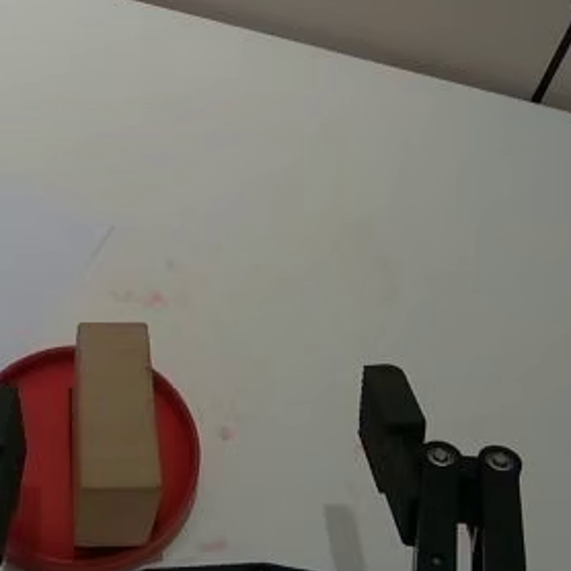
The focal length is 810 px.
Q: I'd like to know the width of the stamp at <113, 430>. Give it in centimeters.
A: 1.9 cm
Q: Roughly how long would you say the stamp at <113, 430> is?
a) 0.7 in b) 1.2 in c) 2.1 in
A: c)
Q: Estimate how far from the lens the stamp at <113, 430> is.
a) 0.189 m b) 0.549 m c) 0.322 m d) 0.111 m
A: a)
